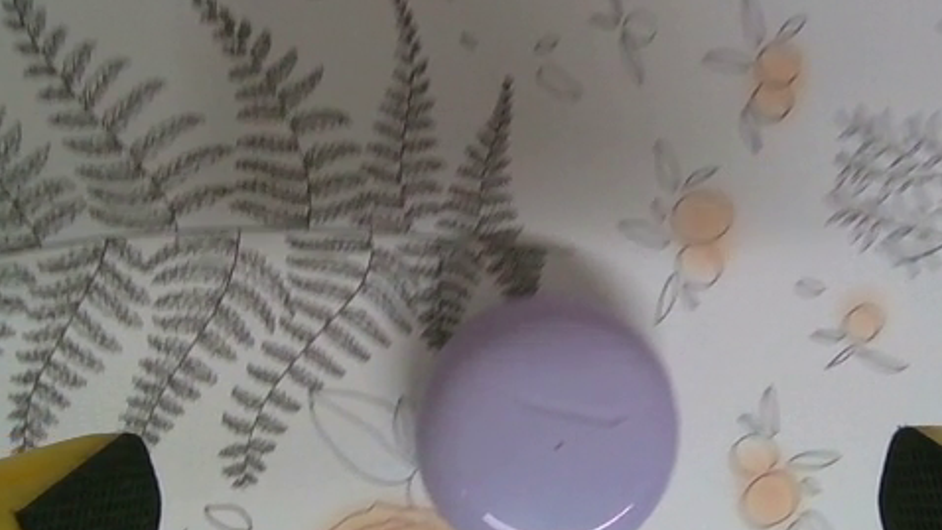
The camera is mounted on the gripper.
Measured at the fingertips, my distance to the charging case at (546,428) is 42 mm.
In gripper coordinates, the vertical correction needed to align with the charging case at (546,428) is 25 mm down.
